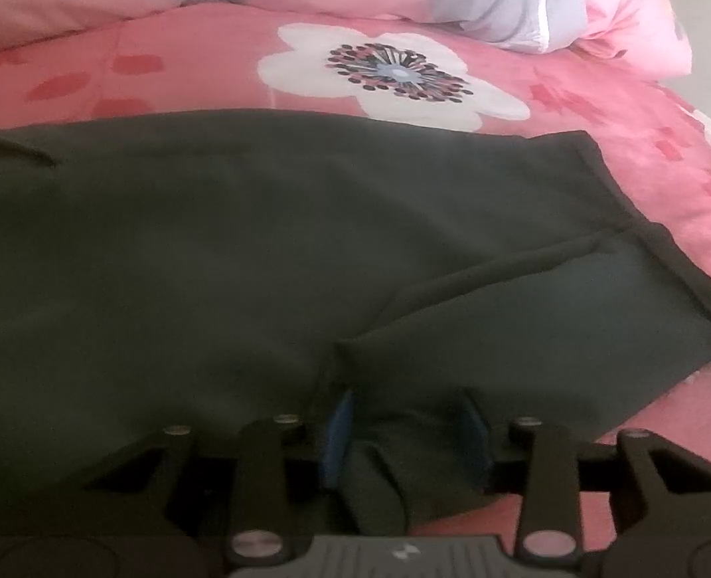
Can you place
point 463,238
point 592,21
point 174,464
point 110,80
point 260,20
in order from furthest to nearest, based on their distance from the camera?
point 592,21 → point 260,20 → point 110,80 → point 463,238 → point 174,464

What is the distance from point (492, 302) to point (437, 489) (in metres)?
0.08

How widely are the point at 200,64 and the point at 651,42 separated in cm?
70.1

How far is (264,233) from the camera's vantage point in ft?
0.66

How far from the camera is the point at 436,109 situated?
0.37 m

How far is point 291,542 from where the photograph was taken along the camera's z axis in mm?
62

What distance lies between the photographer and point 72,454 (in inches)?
4.50

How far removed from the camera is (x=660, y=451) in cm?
7.8

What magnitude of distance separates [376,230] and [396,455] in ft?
0.36

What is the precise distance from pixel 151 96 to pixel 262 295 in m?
0.22

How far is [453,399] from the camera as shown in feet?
0.50

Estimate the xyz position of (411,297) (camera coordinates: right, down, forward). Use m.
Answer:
(0.022, 0.003, 0.193)

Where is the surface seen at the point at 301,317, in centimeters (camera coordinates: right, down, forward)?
(-2.0, 1.0, 18.0)

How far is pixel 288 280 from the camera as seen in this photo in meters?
0.19

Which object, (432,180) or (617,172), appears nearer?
(432,180)

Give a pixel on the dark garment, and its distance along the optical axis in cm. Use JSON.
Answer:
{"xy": [241, 255], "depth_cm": 19.1}

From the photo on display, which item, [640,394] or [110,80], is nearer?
[640,394]

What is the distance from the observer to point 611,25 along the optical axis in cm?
61.7

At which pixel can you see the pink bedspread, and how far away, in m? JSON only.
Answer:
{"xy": [666, 142], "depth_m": 0.499}
